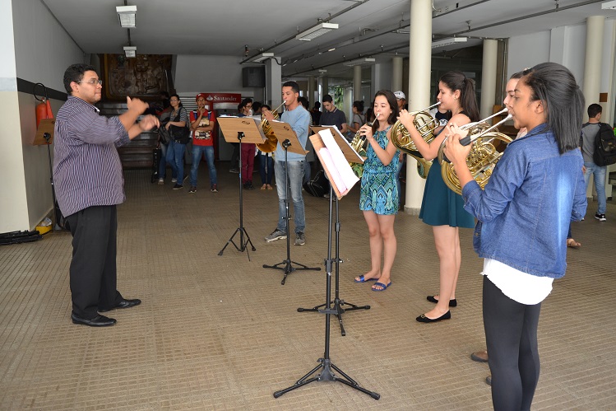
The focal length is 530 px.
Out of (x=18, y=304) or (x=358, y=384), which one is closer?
(x=358, y=384)

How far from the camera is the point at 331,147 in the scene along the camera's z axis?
9.18 feet

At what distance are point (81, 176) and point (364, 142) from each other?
2.07 metres

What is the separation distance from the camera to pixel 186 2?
8129 millimetres

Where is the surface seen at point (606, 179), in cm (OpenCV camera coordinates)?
(491, -43, 873)

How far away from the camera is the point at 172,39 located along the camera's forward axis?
11.9 meters

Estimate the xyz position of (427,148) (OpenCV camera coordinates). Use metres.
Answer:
(0.72, -0.34, 3.22)

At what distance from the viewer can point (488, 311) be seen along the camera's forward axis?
2.05 m

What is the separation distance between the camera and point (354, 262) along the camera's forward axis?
513cm

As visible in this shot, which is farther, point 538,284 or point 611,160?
point 611,160

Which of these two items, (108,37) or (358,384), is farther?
(108,37)

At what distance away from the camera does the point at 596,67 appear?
8939mm

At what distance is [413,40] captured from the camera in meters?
7.38

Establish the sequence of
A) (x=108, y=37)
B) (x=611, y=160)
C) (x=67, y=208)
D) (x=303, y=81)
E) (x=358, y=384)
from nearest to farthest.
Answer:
(x=358, y=384) → (x=67, y=208) → (x=611, y=160) → (x=108, y=37) → (x=303, y=81)

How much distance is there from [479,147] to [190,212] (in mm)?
5513

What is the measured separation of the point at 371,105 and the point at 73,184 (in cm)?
1580

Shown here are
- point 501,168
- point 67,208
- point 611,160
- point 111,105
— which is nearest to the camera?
point 501,168

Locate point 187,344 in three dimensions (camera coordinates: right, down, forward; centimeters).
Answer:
(-76, 87, 334)

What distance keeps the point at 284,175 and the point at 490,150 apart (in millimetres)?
3118

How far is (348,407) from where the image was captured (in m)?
2.64

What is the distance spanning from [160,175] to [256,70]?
6.07m

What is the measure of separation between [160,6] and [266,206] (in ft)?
11.7

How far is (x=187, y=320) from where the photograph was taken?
372cm
